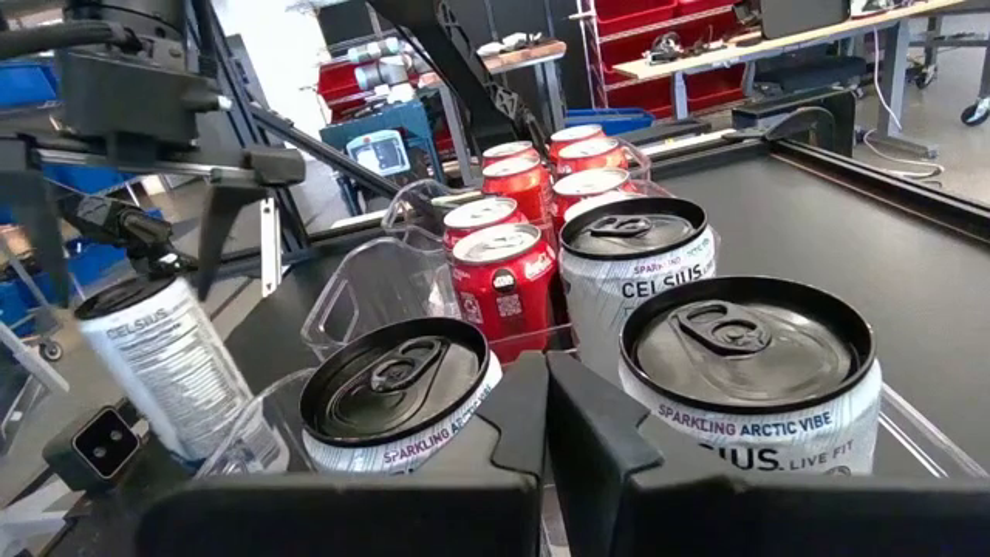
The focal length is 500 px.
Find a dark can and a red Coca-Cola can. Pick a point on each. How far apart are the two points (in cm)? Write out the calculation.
Dark can: at (751, 365), depth ≈ 10.9 cm
Red Coca-Cola can: at (489, 211), depth ≈ 35.6 cm
Difference in the image plane ≈ 9.2 cm
Depth difference = 35.6 - 10.9 = 24.7 cm
Distance = sqrt(difference in the image plane^2 + depth difference^2) = sqrt(9.2^2 + 24.7^2) = 26.4 cm
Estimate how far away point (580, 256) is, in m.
0.18
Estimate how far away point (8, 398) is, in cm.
171.2
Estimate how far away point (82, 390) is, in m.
2.53
